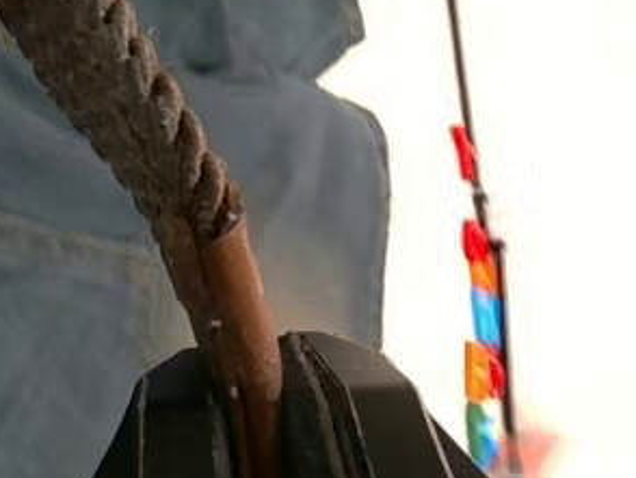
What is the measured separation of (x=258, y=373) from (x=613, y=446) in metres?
0.70

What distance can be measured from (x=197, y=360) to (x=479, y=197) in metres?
0.66

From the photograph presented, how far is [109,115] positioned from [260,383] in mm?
28

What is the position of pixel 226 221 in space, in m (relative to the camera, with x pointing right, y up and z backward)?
(-0.009, 0.002, -0.076)

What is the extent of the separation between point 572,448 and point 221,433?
679 mm

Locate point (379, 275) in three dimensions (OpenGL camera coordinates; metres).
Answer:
(0.032, -0.021, -0.478)

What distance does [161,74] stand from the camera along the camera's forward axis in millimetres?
72

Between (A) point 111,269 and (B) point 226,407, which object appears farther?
(A) point 111,269

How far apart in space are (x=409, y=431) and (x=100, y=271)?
19.7 centimetres

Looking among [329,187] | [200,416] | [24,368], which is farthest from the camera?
[329,187]

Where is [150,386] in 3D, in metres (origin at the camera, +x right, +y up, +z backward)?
(-0.016, -0.014, -0.078)

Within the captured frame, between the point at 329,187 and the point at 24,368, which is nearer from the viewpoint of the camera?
the point at 24,368

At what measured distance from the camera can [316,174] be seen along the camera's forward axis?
400 mm

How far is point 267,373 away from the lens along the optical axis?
3.08 inches

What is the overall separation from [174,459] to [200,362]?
0.049 ft

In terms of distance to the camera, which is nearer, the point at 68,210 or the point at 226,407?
the point at 226,407

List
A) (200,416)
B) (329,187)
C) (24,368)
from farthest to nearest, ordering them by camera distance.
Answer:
(329,187) → (24,368) → (200,416)

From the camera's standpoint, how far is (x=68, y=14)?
69 millimetres

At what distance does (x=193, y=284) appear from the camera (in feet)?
0.25

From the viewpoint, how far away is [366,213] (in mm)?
459

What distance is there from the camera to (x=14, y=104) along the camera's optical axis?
22.7 cm

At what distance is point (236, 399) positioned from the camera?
0.256 ft

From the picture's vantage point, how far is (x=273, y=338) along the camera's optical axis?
0.261ft
